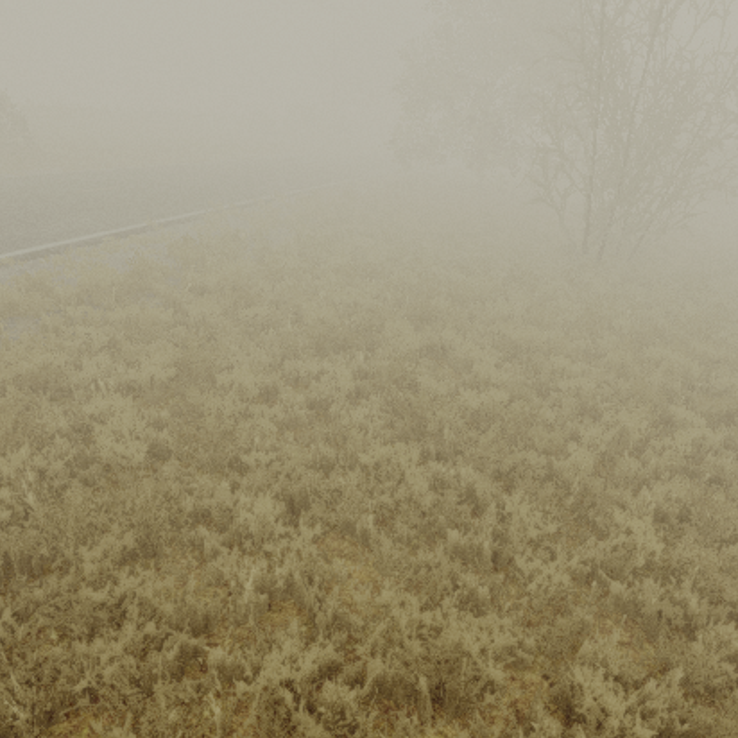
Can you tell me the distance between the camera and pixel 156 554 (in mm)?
5263

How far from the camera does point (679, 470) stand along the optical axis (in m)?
6.76

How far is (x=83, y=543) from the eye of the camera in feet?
16.5

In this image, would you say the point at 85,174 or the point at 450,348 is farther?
the point at 85,174

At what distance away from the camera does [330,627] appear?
4.57 metres

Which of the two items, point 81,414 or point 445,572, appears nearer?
point 445,572

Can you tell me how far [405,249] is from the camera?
15.5 metres

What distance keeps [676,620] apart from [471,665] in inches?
77.8

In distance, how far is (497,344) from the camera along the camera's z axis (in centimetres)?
969

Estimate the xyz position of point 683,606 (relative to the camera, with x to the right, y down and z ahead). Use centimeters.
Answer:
(280, 210, 487)

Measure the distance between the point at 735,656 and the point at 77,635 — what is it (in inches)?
200

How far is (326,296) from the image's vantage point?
11.7m

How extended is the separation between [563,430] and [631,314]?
6.30 metres

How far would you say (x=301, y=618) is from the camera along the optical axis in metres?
4.77

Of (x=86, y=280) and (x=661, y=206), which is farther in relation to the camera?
(x=661, y=206)

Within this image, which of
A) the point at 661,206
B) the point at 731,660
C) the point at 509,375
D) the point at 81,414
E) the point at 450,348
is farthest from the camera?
the point at 661,206

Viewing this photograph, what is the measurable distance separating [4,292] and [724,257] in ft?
72.0

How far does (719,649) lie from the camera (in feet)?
14.7

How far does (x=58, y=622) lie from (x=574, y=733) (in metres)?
3.72

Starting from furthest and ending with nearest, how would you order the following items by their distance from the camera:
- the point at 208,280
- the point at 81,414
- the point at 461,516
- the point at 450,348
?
1. the point at 208,280
2. the point at 450,348
3. the point at 81,414
4. the point at 461,516
